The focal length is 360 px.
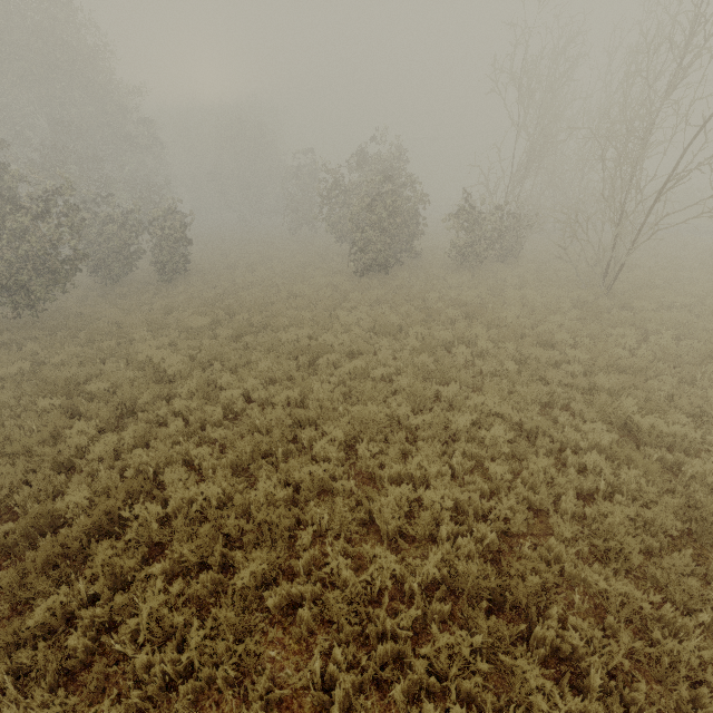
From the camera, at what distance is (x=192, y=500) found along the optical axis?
5.95 m

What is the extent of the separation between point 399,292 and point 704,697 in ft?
46.8

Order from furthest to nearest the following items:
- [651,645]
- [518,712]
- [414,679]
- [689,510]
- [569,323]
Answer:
1. [569,323]
2. [689,510]
3. [651,645]
4. [414,679]
5. [518,712]

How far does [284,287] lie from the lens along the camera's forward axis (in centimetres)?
1767

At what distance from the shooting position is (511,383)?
8.67 meters

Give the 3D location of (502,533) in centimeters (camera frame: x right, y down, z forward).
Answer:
(220, 265, 536)

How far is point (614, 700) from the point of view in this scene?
343cm

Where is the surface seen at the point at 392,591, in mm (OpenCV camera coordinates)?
(475, 3078, 4680)

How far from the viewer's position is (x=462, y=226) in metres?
17.7

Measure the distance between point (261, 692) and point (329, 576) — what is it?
1441 mm

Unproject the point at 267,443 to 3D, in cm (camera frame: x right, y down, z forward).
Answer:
(-168, 166, 677)

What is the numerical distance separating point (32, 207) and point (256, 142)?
33437mm

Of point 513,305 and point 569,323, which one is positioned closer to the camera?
point 569,323

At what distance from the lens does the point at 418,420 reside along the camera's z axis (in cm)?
722

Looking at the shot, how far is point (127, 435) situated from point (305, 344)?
508cm

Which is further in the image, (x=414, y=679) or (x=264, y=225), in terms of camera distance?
(x=264, y=225)

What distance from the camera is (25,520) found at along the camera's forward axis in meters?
5.35

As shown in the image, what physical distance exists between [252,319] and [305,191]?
80.1ft

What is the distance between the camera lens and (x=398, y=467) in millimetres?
6289

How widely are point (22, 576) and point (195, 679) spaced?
286 centimetres

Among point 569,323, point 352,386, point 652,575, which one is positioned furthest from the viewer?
point 569,323

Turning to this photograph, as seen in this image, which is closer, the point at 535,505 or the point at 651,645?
the point at 651,645

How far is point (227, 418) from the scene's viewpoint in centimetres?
842
